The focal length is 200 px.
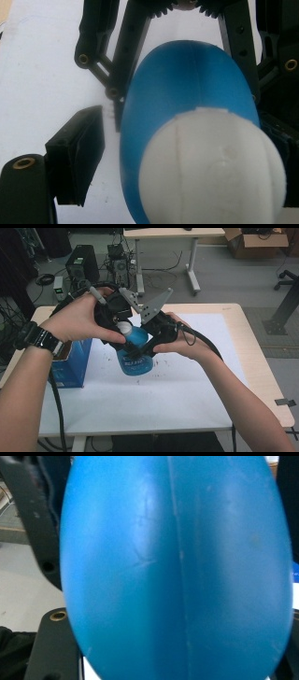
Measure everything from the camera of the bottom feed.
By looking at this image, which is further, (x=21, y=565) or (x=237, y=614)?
(x=21, y=565)

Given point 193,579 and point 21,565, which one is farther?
point 21,565

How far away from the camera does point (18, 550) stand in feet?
4.282

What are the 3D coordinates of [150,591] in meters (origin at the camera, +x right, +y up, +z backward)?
(0.000, -0.005, -0.047)

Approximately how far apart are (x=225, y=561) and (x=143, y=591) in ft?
0.066

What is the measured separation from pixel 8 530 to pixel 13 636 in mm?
1254

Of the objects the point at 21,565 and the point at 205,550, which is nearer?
the point at 205,550

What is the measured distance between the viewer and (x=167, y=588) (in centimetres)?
4.7

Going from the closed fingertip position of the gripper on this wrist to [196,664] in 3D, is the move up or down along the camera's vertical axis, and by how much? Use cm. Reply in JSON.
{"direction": "down", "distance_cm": 1.8}

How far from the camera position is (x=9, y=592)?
1115 mm

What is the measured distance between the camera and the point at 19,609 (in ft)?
3.445

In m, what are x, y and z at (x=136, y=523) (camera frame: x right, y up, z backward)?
(-0.003, 0.010, -0.044)

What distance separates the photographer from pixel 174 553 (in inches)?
1.80

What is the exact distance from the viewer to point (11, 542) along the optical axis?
1.348 m

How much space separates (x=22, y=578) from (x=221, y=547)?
4.465 feet

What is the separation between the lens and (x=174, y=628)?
0.160ft

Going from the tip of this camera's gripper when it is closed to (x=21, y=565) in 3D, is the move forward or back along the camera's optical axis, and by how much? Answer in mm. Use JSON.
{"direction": "forward", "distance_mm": 1116}

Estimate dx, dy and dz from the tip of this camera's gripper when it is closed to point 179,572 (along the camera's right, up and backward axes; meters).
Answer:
(0.000, 0.005, 0.066)

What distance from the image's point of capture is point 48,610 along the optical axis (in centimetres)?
104.1

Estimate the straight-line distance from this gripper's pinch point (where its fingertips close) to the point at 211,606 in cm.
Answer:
6.5

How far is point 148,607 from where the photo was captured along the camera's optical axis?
0.156 feet

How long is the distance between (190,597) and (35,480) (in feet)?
0.150

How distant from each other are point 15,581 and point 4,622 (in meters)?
0.253

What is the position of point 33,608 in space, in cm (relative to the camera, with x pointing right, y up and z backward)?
(-60.6, -21.4, -105.3)
